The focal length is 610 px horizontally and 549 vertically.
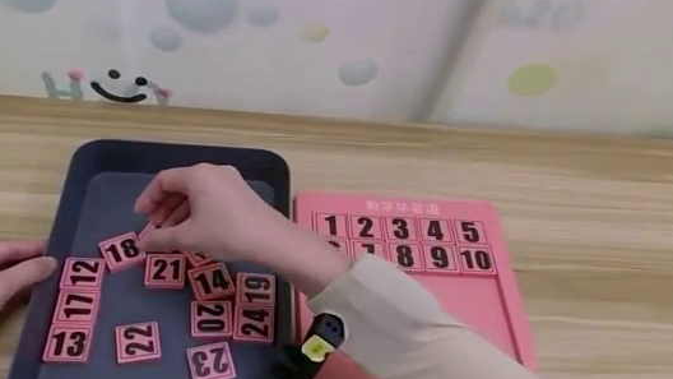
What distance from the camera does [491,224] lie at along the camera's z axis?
0.57 metres

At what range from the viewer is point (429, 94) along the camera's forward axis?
2.065ft

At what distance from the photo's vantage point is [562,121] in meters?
0.68

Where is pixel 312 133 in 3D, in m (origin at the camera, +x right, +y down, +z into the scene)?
(-0.025, -0.062, 0.618)

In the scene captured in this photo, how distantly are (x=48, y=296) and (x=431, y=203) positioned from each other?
341 mm

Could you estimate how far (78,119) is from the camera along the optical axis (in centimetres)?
58.0

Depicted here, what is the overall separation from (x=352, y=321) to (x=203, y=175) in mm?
138

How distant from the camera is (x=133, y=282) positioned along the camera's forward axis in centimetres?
46.4

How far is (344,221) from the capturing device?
0.54 metres

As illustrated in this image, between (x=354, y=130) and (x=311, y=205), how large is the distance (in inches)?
5.10

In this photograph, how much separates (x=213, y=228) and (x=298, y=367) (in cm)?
10.8

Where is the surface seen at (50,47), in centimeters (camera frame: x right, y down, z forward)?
(-26.2, -14.4, 53.6)

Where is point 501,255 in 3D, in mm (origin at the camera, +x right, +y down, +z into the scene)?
(141, 63, 546)

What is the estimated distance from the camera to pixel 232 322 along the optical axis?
1.492 ft

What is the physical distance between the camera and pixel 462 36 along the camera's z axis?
1.872 ft

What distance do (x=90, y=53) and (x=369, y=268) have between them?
36.6 centimetres

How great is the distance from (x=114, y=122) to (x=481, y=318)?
0.39 m

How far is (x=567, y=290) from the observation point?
21.65 inches
